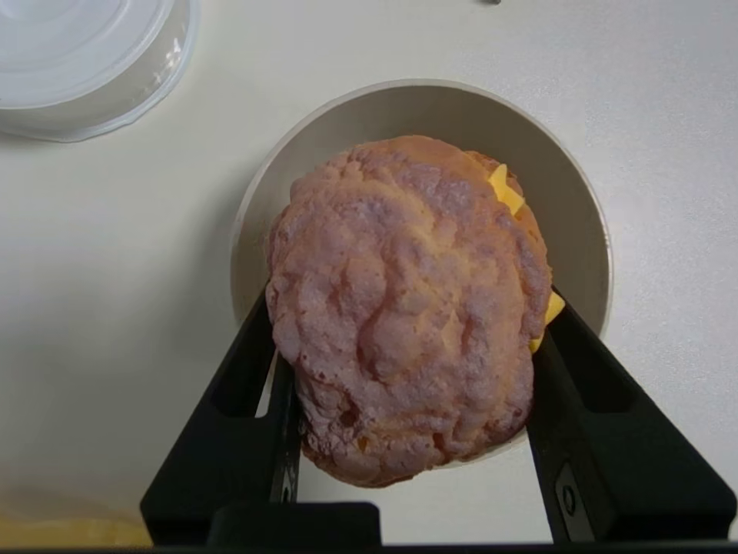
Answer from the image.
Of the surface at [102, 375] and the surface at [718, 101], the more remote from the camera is the surface at [718, 101].
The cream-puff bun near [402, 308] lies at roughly 0.077 m from the camera.
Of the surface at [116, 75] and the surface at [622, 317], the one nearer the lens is the surface at [116, 75].
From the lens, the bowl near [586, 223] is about 0.176 m away.
